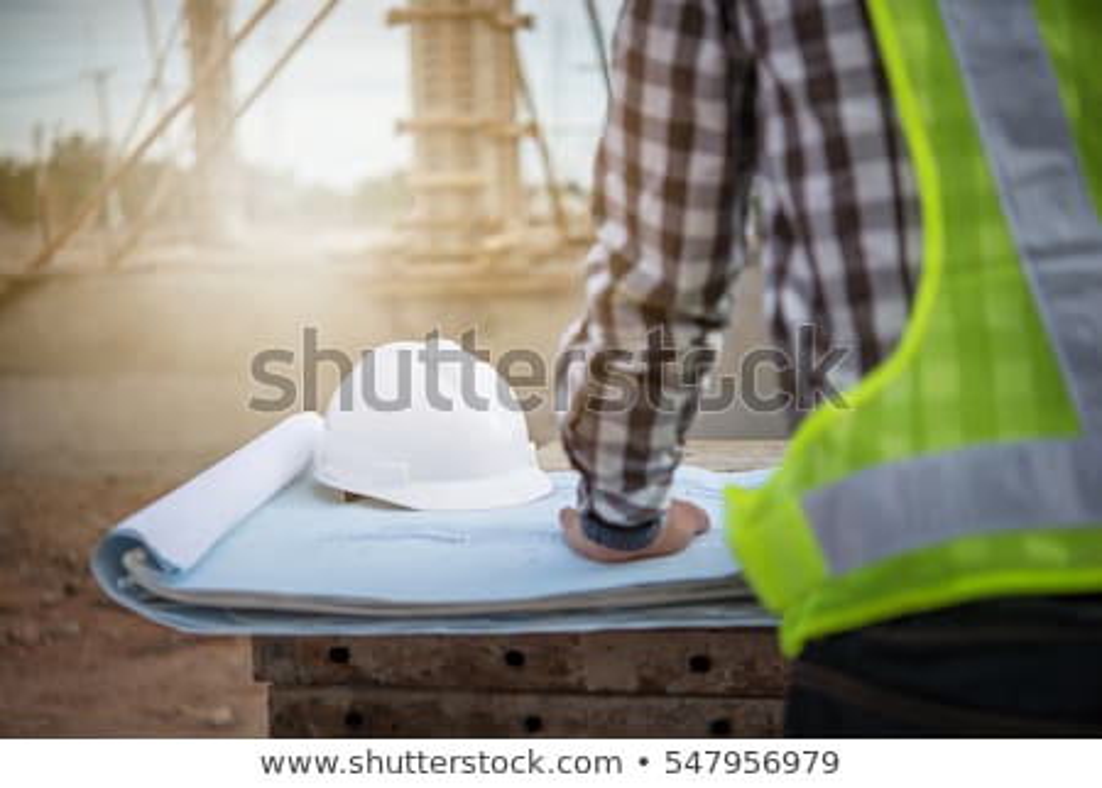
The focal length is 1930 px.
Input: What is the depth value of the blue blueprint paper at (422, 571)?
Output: 203.9 centimeters
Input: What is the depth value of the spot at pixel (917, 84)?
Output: 142.3 centimeters
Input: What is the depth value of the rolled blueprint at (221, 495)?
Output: 219.7 centimeters
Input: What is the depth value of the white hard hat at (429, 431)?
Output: 237.5 centimeters
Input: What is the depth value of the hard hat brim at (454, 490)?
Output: 234.3 centimeters
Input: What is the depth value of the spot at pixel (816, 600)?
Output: 146.7 centimeters
